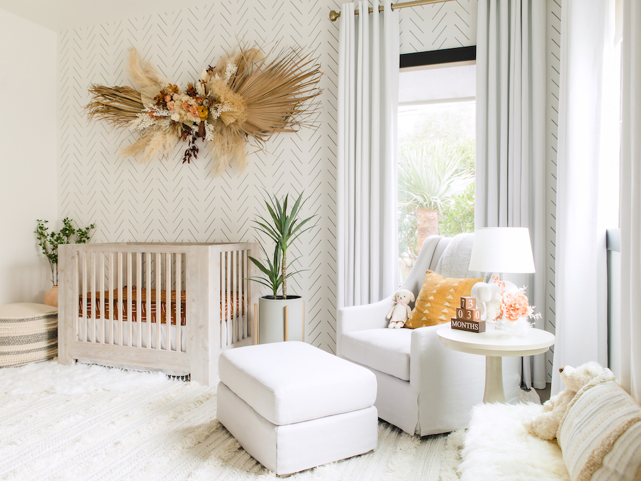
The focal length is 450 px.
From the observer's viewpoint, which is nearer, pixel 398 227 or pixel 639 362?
pixel 639 362

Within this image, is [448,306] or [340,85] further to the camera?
[340,85]

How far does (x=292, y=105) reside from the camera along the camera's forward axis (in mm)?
3048

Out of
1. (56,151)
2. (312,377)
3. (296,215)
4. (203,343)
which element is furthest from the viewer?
(56,151)

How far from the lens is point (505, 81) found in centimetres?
255

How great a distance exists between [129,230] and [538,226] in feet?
9.65

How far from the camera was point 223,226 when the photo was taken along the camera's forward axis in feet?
10.8

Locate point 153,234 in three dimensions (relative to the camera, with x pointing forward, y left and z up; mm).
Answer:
(3498, 1309, 45)

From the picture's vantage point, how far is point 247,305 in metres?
3.00

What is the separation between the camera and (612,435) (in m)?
0.86

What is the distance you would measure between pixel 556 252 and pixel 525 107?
0.88 meters

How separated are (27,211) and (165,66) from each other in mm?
1566

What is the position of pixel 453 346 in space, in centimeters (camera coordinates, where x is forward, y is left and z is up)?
(169, -50, -40)

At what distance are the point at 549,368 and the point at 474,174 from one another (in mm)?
1223

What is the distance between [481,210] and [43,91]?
138 inches

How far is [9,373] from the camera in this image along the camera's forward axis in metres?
2.72

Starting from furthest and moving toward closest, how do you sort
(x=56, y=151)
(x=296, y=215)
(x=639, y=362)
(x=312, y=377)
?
1. (x=56, y=151)
2. (x=296, y=215)
3. (x=312, y=377)
4. (x=639, y=362)

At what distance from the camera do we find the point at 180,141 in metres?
3.36

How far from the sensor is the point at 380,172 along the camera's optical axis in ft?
9.41

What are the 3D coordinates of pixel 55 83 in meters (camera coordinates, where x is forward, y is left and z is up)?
(3.72, 2.22, 1.31)

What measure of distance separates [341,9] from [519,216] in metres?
1.72

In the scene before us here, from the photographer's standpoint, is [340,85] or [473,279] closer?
[473,279]

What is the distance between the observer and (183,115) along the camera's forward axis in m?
3.18
